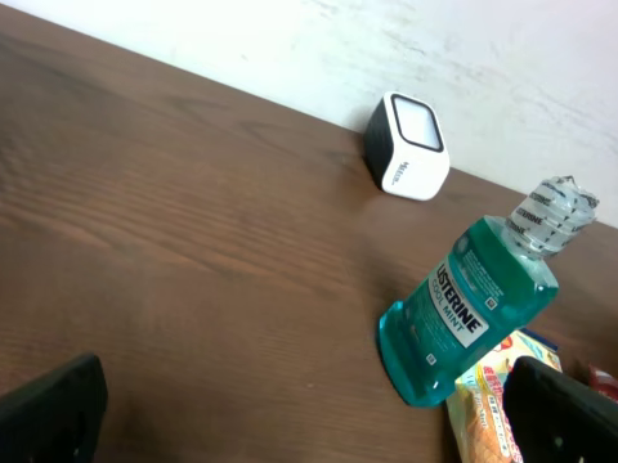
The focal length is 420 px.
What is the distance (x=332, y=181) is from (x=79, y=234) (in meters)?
0.285

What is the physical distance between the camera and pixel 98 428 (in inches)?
3.68

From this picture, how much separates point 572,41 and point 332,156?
37.5cm

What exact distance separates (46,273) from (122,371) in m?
0.083

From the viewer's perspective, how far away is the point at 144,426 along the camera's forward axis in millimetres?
220

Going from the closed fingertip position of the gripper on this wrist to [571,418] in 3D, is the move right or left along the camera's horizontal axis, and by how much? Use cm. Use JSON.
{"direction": "right", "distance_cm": 4.8}

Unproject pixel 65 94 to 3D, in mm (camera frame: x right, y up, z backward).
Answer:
(-240, 135, -406)

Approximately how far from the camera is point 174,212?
1.141 ft

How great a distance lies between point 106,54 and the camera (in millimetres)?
498

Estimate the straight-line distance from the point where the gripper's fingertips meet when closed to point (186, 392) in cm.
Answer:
17.4

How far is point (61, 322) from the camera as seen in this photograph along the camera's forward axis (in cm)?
24.2

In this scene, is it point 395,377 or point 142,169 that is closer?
point 395,377

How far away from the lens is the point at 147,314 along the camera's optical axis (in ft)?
0.883

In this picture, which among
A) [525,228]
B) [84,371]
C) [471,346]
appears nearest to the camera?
[84,371]

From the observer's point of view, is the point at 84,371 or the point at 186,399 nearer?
the point at 84,371

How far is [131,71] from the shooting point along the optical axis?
49.5 centimetres

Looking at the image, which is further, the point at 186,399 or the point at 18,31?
the point at 18,31

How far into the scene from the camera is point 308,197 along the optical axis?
44.8 centimetres

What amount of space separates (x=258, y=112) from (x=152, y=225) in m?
0.277

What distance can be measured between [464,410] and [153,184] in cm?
30.0

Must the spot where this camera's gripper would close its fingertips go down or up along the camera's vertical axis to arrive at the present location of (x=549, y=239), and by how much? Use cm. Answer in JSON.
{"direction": "up", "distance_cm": 3.0}

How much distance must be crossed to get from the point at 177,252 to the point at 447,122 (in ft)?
1.595

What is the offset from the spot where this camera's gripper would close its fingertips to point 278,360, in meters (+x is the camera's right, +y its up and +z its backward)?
(-0.018, -0.054, -0.189)

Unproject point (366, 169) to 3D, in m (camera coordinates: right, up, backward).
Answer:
(0.076, 0.083, -0.557)

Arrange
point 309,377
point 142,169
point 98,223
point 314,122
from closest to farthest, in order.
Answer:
point 309,377, point 98,223, point 142,169, point 314,122

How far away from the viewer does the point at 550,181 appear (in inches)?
8.79

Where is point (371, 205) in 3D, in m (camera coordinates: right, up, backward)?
(0.073, 0.031, -0.491)
